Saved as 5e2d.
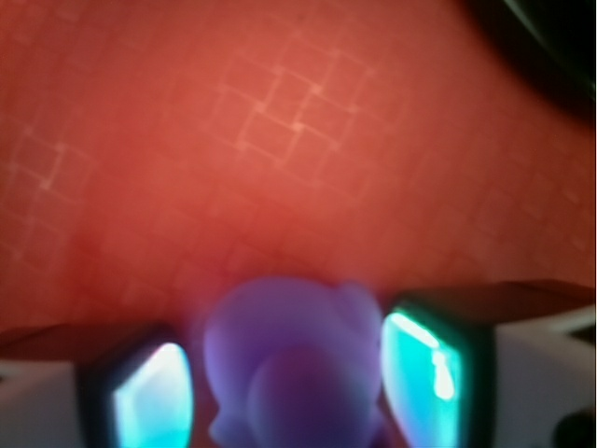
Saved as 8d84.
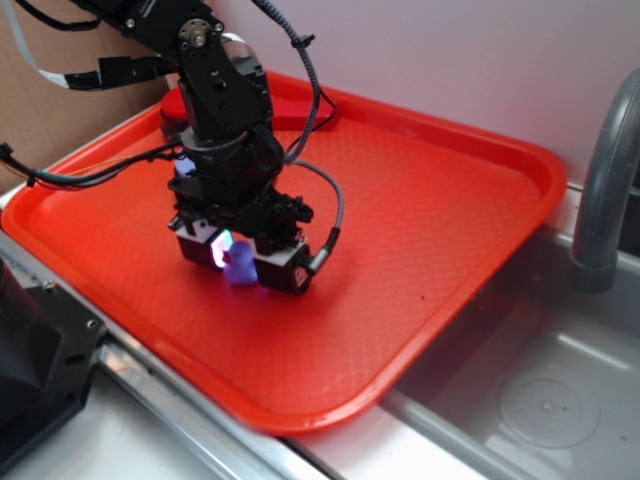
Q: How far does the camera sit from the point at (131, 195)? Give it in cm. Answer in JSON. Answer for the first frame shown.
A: {"answer_cm": 6.1}
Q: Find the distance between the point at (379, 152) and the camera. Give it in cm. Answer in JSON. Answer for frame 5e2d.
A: {"answer_cm": 6.3}
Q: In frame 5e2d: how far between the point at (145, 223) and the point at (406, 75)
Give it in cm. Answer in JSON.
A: {"answer_cm": 6.2}
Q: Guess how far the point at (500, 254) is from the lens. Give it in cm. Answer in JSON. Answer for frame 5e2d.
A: {"answer_cm": 6.6}
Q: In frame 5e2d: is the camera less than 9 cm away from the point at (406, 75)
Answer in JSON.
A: {"answer": true}
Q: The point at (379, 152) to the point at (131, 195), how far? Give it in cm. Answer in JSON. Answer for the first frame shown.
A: {"answer_cm": 5.1}
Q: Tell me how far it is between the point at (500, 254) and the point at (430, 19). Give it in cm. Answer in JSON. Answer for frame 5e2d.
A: {"answer_cm": 5.3}
